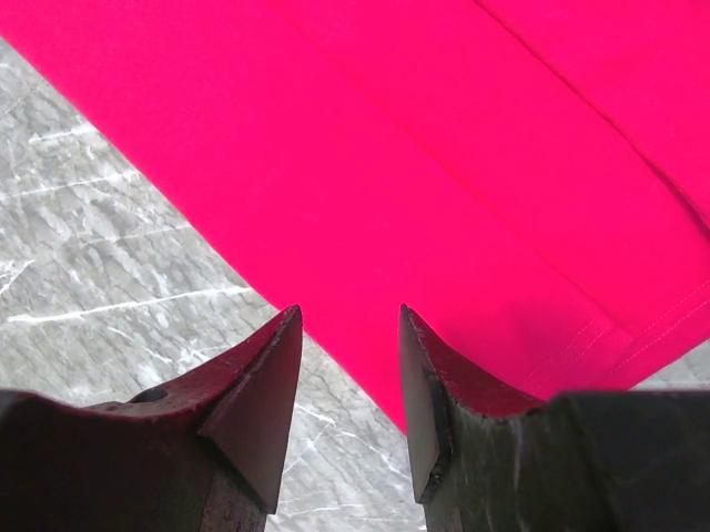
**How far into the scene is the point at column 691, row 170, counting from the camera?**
~18.1 cm

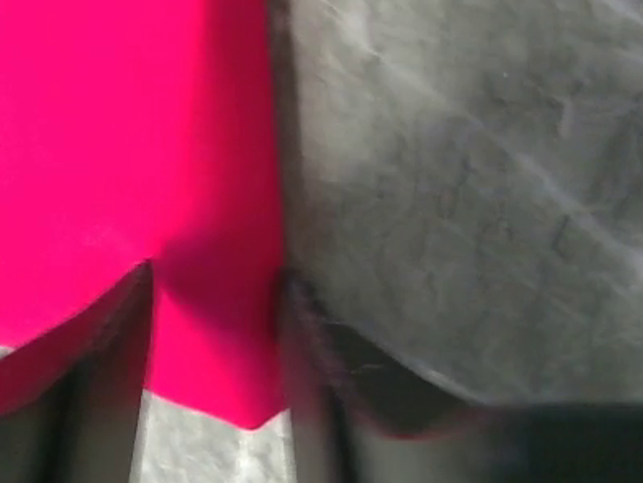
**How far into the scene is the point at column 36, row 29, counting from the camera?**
~16.0 cm

